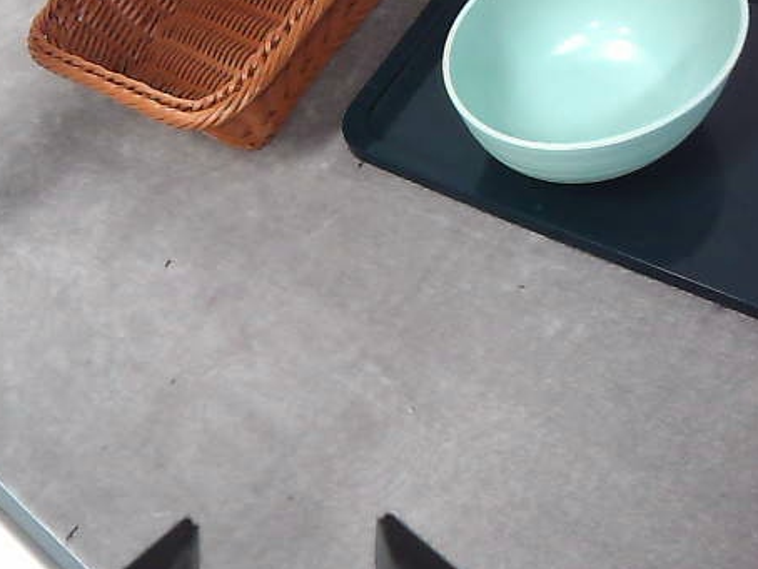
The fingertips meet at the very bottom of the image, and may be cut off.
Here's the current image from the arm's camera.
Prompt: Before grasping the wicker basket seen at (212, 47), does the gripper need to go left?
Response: yep

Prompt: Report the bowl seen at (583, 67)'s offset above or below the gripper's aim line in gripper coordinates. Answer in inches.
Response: up: 2.9 inches

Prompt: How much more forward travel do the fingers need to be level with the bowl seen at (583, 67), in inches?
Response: about 11.7 inches

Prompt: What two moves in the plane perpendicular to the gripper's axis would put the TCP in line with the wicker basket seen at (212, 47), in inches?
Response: left: 1.8 inches; up: 3.3 inches

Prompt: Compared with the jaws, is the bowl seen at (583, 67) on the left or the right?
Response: right

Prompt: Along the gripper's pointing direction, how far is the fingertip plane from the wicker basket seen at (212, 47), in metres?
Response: about 0.423 metres

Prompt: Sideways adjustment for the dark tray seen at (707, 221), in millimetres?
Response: right: 180 millimetres

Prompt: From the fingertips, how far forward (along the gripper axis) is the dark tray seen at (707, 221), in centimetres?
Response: about 21.9 centimetres

